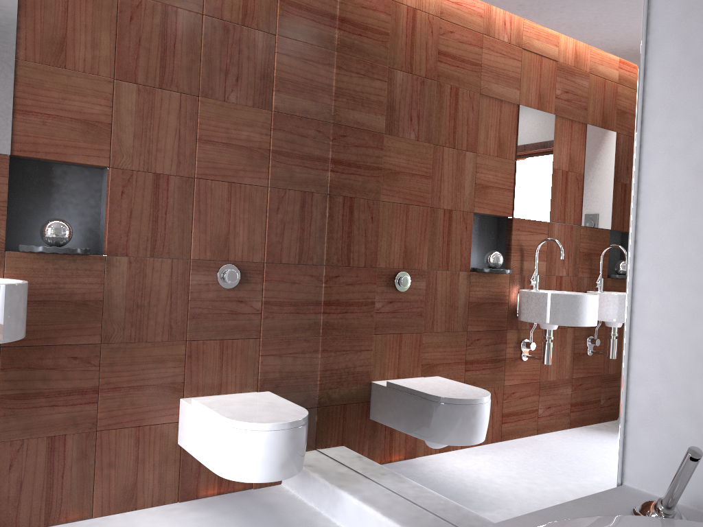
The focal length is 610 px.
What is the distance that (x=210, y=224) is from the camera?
2.41 metres

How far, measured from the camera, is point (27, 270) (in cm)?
205

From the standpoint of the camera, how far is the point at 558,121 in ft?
5.67

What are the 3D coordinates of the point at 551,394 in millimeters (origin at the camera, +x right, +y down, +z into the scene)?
(563, 368, 1712)

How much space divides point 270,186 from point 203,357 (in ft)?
2.47

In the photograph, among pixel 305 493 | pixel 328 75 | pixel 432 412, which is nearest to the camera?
pixel 432 412

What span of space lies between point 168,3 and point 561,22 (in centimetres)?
143

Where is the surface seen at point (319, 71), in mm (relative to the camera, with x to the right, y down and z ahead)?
(-140, -840, 2664)

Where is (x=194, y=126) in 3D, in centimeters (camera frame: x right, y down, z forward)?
(-61, -53, 237)

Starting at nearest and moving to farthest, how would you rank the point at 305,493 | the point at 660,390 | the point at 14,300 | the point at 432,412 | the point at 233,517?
the point at 660,390 < the point at 14,300 < the point at 432,412 < the point at 233,517 < the point at 305,493

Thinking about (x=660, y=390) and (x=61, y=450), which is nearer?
(x=660, y=390)

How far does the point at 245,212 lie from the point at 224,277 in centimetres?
28

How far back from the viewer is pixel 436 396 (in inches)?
82.4

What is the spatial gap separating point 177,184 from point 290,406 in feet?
3.09

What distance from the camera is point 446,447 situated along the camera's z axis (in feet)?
6.71

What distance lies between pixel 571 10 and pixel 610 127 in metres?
0.38

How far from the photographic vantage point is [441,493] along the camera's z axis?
6.75ft

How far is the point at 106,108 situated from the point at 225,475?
1348mm

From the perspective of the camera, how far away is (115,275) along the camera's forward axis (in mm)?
2216

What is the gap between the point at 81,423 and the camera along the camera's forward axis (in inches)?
85.3

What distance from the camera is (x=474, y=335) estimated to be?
6.43ft

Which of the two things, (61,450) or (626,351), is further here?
(61,450)

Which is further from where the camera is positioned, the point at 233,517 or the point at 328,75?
the point at 328,75
